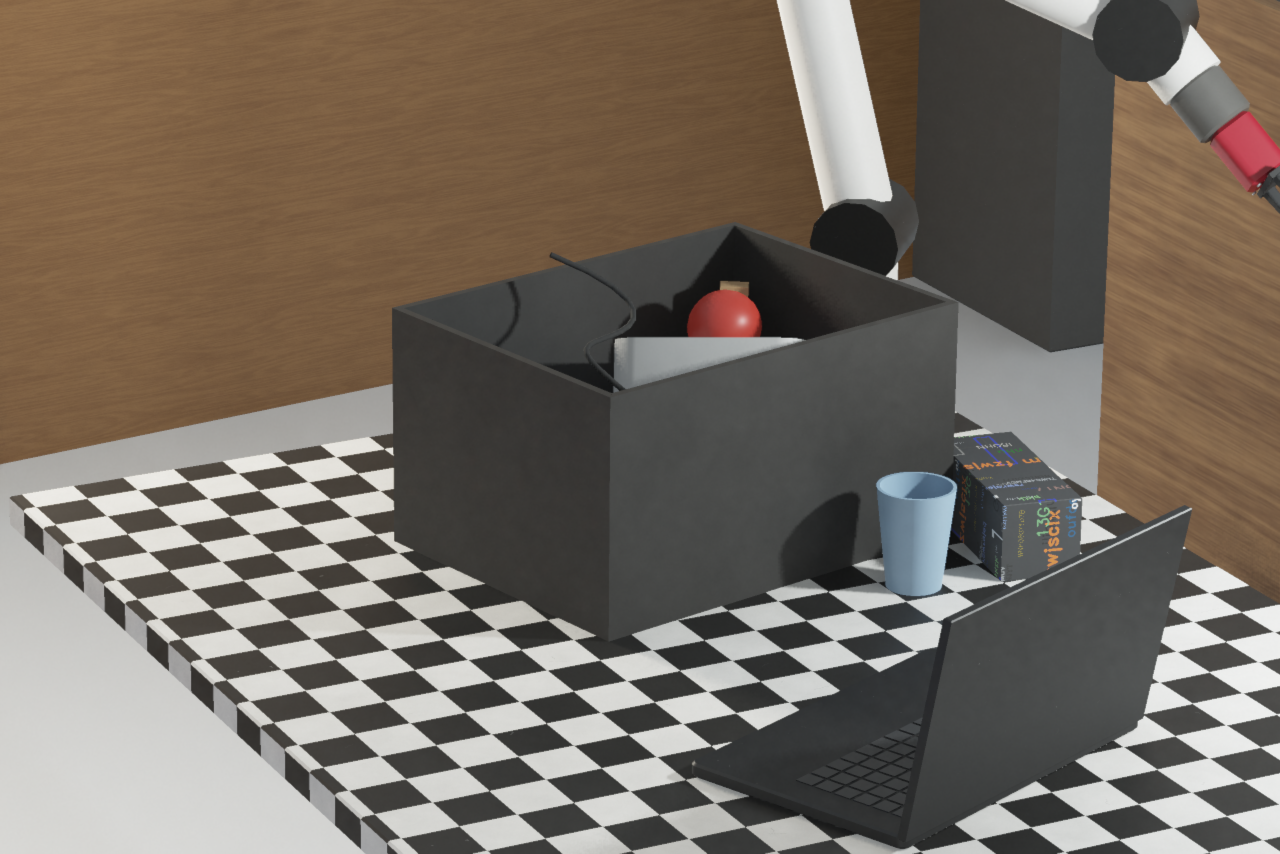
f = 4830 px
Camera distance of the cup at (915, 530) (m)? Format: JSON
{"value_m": 4.17}
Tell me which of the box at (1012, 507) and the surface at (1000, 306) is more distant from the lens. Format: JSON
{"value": "surface at (1000, 306)"}
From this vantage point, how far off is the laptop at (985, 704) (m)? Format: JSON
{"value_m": 3.71}
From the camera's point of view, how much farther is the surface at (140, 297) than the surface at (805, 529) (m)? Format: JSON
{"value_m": 2.70}
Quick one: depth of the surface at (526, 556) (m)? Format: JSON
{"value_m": 4.16}
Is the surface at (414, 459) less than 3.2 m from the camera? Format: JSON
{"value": false}
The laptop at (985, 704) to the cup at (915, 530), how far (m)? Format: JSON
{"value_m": 0.48}
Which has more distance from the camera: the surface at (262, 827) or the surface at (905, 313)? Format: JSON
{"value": "surface at (262, 827)"}
